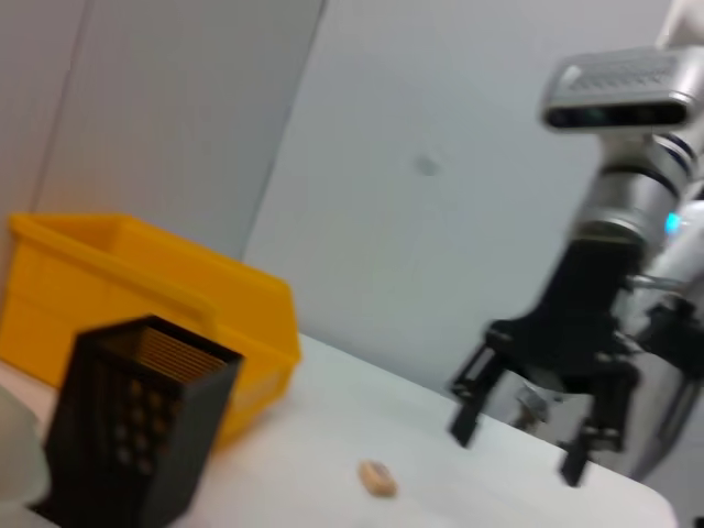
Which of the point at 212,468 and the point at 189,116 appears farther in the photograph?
the point at 189,116

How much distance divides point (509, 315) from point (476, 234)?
11.1 cm

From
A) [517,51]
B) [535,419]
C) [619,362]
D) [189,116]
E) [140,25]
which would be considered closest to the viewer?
[619,362]

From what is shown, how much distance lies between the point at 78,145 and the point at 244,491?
0.997ft

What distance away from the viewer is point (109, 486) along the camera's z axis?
0.363 m

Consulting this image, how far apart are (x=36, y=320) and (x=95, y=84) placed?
0.628 ft

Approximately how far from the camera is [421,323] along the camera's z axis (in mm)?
884

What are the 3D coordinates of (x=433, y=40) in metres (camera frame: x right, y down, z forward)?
(0.111, -0.283, 0.840)

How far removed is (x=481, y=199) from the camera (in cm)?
84.8

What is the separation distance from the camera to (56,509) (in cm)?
37.5

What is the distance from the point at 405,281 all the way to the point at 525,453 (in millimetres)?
264

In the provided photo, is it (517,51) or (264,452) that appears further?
(517,51)

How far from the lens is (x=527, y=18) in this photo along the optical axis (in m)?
0.812

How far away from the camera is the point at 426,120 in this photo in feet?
2.799

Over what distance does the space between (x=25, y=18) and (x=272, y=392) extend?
32.9cm

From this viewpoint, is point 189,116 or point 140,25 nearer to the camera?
point 140,25

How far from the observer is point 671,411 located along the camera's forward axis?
1944 mm

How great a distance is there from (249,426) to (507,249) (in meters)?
0.428

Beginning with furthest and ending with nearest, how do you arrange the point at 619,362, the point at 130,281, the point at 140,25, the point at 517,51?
the point at 517,51, the point at 140,25, the point at 130,281, the point at 619,362

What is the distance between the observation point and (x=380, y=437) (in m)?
0.643

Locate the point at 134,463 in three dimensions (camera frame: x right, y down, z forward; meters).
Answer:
(-0.111, 0.104, 0.358)

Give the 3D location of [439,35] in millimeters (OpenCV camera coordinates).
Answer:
(118, -288, 838)

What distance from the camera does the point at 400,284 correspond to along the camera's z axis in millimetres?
884
